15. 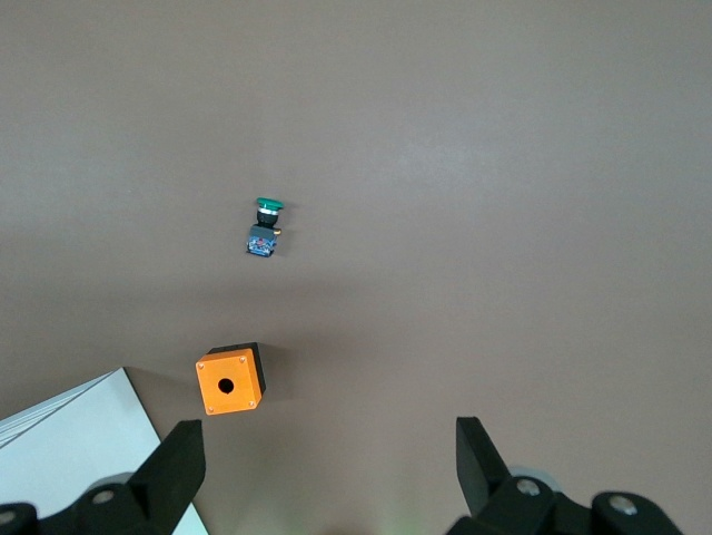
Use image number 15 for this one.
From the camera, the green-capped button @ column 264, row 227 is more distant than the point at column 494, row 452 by 18.7 inches.
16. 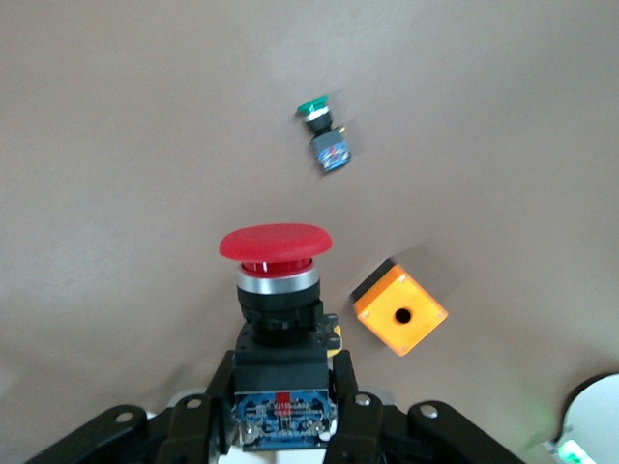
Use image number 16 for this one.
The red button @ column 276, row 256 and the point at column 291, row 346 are 1.3 inches apart.
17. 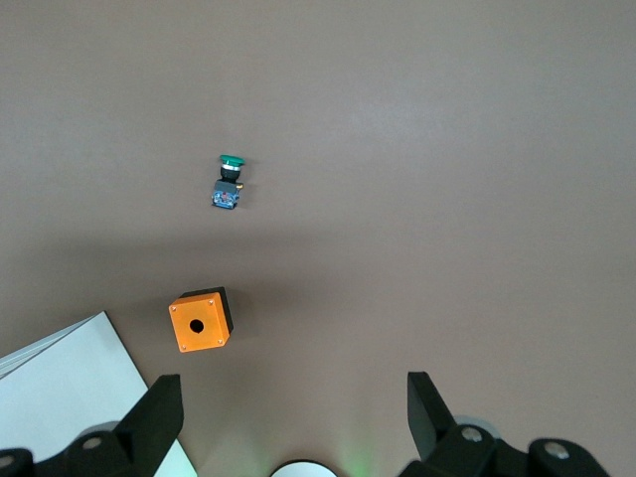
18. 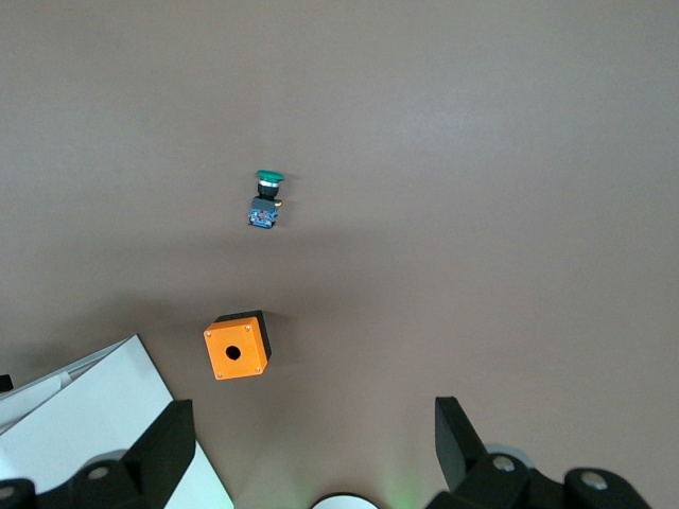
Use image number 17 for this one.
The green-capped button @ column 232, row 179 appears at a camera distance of 23.2 inches.
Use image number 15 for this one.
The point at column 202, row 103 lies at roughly 23.7 inches from the camera.
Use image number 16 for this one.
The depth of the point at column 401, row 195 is 18.1 inches.
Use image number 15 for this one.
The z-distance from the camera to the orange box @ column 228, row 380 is 23.8 inches.
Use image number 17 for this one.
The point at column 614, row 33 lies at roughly 21.8 inches from the camera.
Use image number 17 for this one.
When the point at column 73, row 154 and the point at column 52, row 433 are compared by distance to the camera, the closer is the point at column 52, row 433.
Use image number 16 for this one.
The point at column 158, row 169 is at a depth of 17.3 inches.
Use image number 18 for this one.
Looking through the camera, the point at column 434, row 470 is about 26.9 inches away.
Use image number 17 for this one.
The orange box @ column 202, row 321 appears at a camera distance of 23.0 inches.
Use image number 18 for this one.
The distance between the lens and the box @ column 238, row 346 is 23.2 inches.
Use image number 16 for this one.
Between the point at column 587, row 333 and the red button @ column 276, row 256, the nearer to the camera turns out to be the red button @ column 276, row 256.
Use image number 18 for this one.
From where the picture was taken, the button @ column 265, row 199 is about 22.8 inches away.
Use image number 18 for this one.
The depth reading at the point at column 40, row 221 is 24.9 inches.
